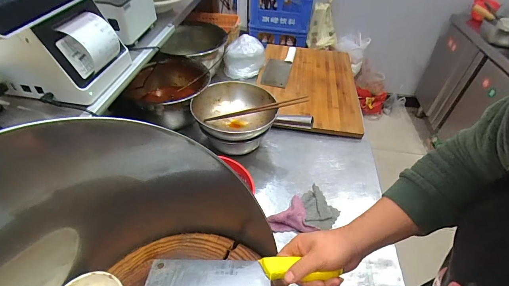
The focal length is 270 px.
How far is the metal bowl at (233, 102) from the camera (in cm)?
77.8
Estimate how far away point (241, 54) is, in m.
1.03
